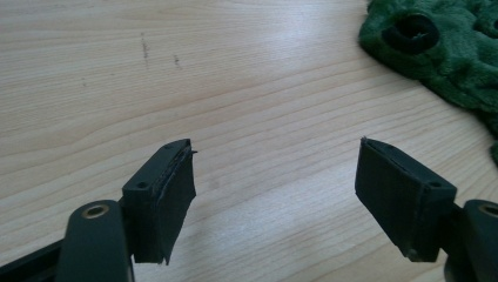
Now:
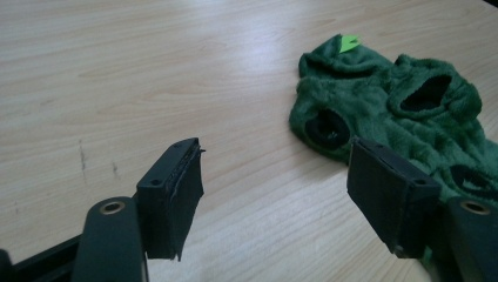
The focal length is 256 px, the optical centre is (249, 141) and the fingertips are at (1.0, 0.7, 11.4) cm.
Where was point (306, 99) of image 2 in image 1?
[380, 13]
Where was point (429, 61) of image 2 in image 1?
out of view
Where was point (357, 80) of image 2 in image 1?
[440, 1]
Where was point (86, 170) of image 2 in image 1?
[148, 59]
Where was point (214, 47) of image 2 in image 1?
out of view
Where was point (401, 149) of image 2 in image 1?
[494, 65]
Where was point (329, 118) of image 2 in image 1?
[413, 23]
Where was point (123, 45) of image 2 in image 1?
out of view
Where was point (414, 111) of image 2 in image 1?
out of view
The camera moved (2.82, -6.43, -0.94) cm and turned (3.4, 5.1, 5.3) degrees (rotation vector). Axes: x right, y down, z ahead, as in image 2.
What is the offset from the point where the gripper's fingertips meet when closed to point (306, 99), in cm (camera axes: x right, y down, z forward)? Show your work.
Same point in image 1: (380, 13)
Lens distortion: small
Corrected for the turn = (380, 13) rotated by (-3.4, -5.1, -5.3) degrees = (339, 26)
Shift in y = 26 - 99 = -73 px
Pixels from centre = 26 - 141 = -115 px
Depth = (focal length · move down - pixels from centre · move ahead) / shift = (256 · (-6.43) - (-115) · (-0.94)) / (-73) = (-1646.08 - 108.1) / (-73) = -1754.18 / (-73) = 24.0 cm
Right of the camera = (x - centre x) · depth / focal length = (306 - 249) · 24.0 / 256 = 5.3 cm
Down from the camera = (y - centre y) · depth / focal length = (99 - 141) · 24.0 / 256 = -3.9 cm
Offset = (right, down, depth) - fingertips = (5.3, -3.9, 24.0) - (1.0, 0.7, 11.4) = (4.3, -4.6, 12.6) cm
Between the fingers? no
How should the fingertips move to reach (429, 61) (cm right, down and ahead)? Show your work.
Same point in image 1: out of view, so can't triangulate
Depth by eye ≈ 25.9 cm
Right of the camera ≈ 18.4 cm
Down from the camera ≈ -8.2 cm
Offset = (right, down, depth) - fingertips = (18.4, -8.2, 25.9) - (1.0, 0.7, 11.4) = (17.4, -8.9, 14.5) cm
Between the fingers? no
